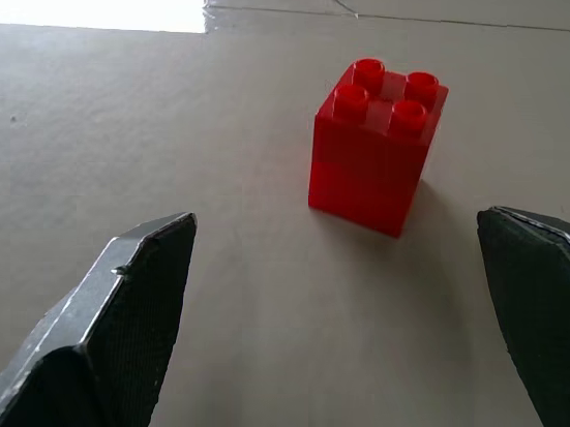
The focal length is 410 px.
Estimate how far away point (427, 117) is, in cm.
11.9
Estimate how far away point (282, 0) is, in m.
0.242
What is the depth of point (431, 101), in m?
0.122
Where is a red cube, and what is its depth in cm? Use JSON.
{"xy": [378, 119], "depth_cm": 11.7}
